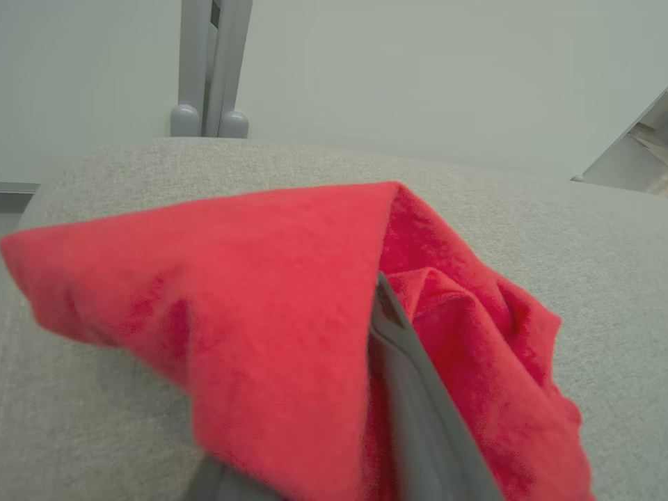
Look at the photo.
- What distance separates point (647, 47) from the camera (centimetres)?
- The distance between the lens and point (647, 47) is 67 cm.
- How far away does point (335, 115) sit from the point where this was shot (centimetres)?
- Seen from the camera, point (335, 115) lies at a depth of 61 cm.
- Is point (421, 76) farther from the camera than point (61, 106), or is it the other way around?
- Ranking point (421, 76) and point (61, 106) by depth, the farther comes out as point (421, 76).
